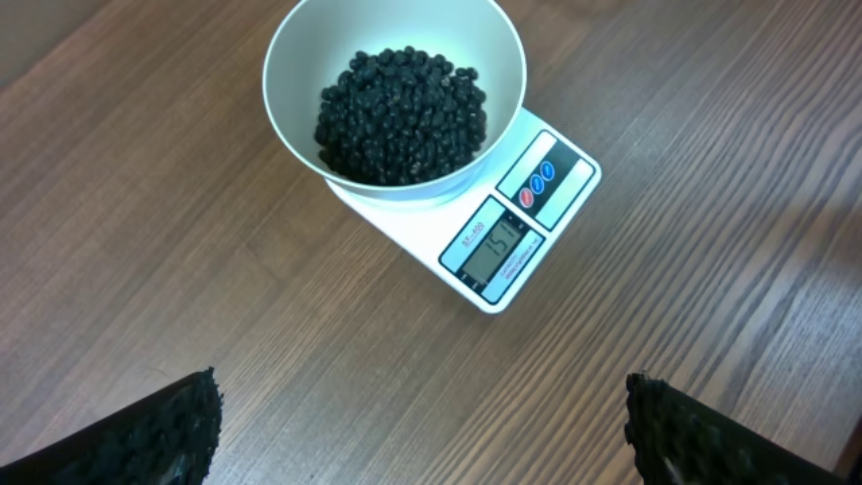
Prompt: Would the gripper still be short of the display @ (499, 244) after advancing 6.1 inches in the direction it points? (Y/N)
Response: Y

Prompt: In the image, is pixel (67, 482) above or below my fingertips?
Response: below

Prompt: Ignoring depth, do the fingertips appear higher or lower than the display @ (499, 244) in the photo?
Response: lower

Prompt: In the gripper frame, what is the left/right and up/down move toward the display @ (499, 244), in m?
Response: right 0.050 meters; down 0.075 meters

